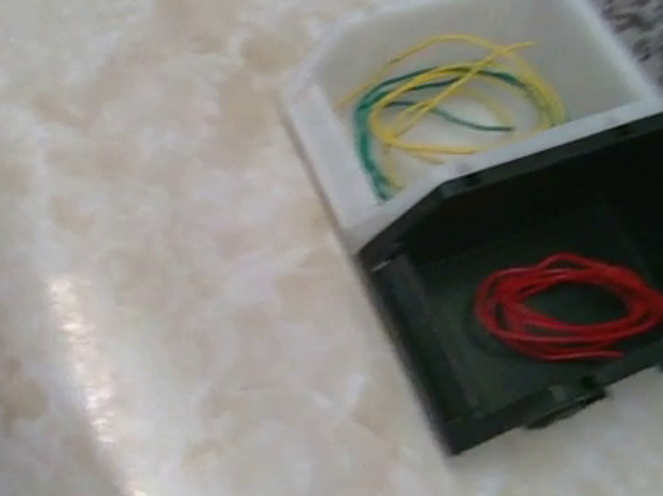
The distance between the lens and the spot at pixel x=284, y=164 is 45.8 cm.
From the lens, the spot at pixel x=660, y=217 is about 42.0 cm away.
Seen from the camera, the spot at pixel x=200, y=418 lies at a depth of 37.7 cm.
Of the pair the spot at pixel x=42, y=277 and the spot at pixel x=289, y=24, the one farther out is the spot at pixel x=289, y=24.
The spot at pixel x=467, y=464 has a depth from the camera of 38.1 cm.
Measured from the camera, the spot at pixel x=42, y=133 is 45.3 cm away.
